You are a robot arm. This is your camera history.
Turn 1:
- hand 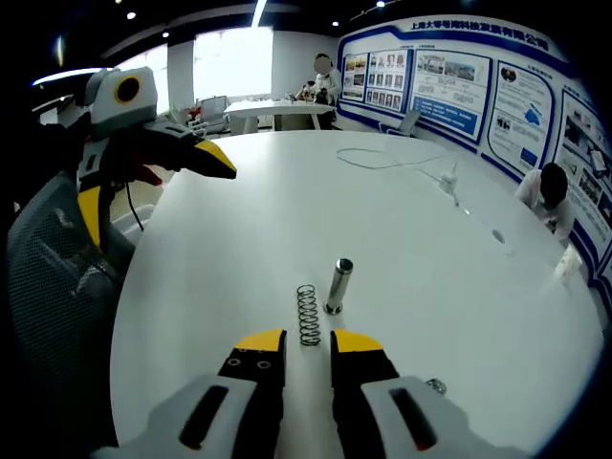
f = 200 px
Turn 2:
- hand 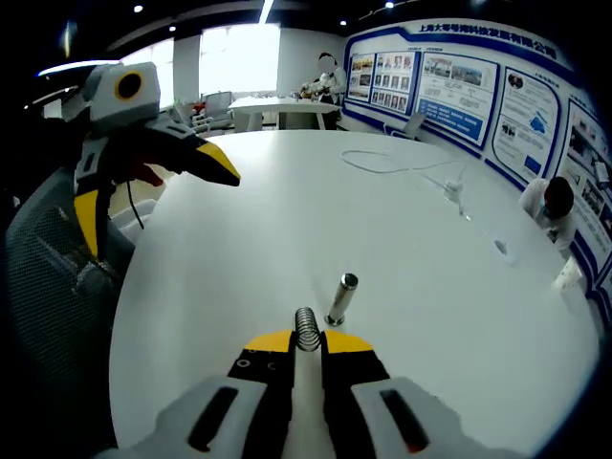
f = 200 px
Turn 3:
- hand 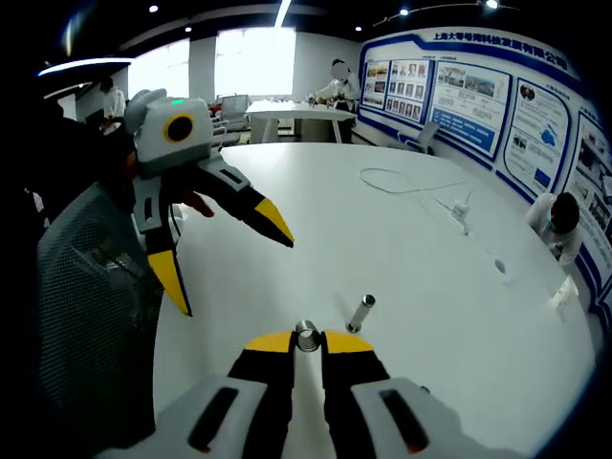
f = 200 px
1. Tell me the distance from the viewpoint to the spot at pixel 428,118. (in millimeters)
2083 millimeters.
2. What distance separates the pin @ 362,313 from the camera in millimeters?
171 millimeters.
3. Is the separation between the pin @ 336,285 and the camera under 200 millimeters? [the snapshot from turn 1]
Yes.
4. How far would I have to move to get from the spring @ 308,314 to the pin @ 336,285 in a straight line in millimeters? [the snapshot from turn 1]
43 millimeters.
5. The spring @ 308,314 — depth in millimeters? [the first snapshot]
161 millimeters.
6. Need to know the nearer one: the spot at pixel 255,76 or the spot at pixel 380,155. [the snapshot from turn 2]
The spot at pixel 380,155.
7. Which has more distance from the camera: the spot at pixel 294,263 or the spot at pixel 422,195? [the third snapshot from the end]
The spot at pixel 422,195.
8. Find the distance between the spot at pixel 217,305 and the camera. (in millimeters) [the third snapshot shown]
208 millimeters.
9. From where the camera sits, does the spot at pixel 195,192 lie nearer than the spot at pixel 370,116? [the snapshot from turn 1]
Yes.
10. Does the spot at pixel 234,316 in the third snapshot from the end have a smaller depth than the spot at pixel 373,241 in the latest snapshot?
Yes.
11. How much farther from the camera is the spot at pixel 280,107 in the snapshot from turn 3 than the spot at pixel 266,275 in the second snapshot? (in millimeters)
1849 millimeters.
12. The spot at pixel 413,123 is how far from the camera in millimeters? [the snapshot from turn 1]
1961 millimeters.
